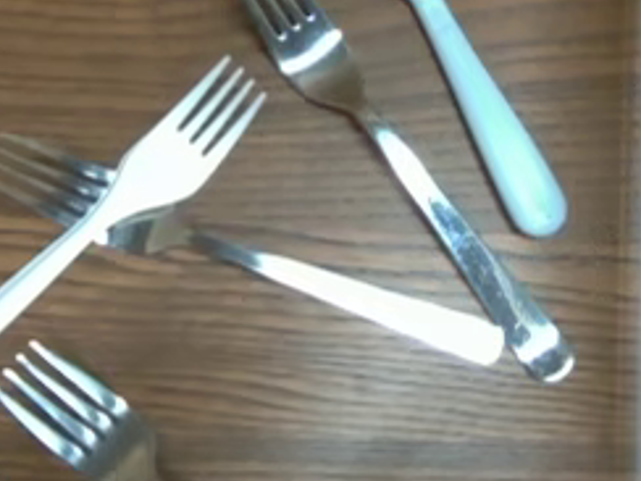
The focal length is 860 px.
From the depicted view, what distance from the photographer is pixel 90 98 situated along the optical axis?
0.31 meters

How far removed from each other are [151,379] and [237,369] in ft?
0.10

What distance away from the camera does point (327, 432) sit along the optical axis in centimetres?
29.7

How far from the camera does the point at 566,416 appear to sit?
301 millimetres

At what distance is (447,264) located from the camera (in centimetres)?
30.9

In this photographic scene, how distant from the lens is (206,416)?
0.30m

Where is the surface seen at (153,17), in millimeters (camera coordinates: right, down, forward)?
(-61, -83, 321)

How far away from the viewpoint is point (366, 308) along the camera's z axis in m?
0.30

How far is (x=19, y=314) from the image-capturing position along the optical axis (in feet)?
0.98

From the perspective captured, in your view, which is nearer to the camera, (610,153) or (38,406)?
(38,406)

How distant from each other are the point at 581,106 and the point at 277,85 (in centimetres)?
11.8

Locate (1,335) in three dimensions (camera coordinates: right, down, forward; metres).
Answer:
(-0.105, 0.031, 0.299)

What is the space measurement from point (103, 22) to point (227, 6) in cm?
4.5

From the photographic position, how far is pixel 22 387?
0.30 meters

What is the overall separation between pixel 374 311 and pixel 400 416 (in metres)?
0.04

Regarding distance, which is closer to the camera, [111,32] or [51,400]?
[51,400]

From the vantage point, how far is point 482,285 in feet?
1.00

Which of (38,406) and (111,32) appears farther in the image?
(111,32)

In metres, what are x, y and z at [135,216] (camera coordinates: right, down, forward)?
(-0.063, -0.009, 0.305)

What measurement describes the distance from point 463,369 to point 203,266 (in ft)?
0.32

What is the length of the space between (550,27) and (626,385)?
0.460 feet
